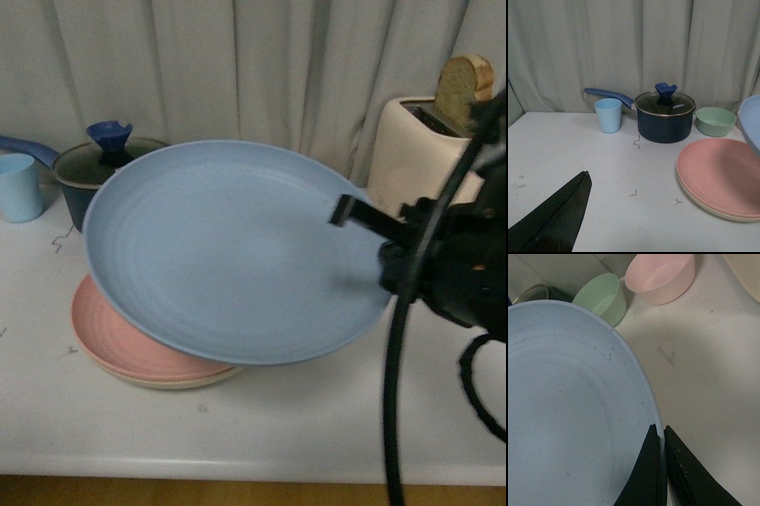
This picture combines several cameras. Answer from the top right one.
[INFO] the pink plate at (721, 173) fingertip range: 39.3 cm
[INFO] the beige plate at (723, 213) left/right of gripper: right
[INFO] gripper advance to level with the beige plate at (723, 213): 15.7 cm
